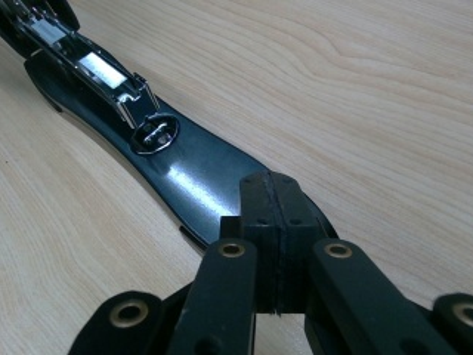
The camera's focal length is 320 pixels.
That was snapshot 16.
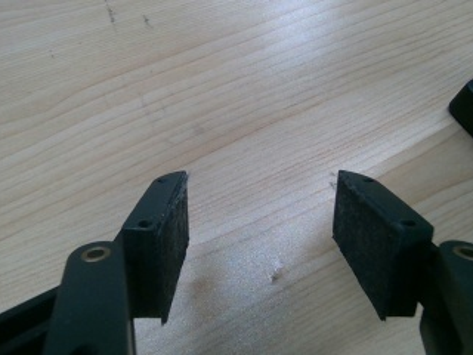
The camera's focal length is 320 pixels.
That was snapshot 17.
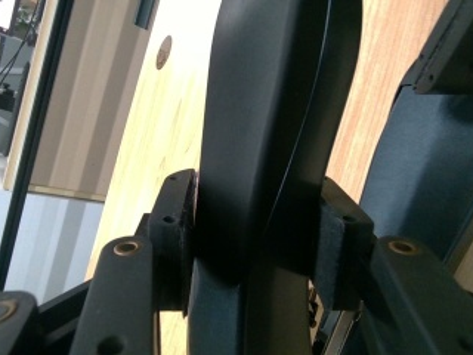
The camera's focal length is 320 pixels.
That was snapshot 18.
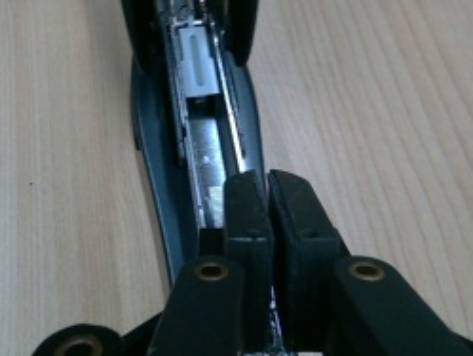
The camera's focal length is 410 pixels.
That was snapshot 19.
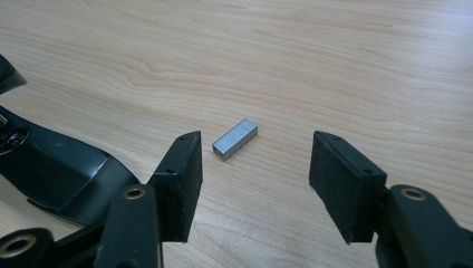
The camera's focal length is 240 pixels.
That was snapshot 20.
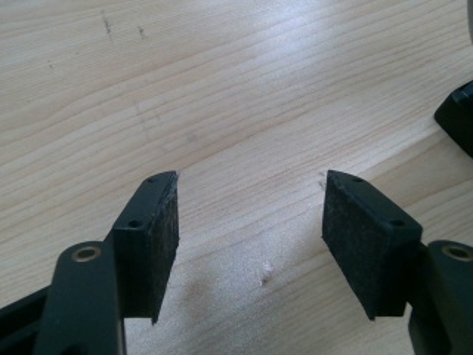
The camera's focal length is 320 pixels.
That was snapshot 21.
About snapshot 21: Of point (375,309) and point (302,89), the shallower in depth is point (375,309).
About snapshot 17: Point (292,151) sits 0.155 meters from the camera.
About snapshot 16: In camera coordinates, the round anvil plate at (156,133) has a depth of 0.173 meters.
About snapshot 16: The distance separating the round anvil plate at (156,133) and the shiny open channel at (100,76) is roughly 0.040 meters.
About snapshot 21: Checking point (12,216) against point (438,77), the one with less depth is point (12,216).
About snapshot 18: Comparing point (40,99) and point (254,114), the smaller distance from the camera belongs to point (254,114).
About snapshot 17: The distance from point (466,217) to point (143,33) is 0.203 meters.
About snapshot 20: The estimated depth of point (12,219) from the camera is 0.159 meters.
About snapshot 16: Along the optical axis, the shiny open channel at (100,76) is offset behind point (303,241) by 0.088 meters.
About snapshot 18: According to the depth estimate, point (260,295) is 0.071 meters from the camera.
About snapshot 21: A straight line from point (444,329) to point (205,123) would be 0.137 meters long.
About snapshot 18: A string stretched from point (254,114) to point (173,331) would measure 0.287 meters.
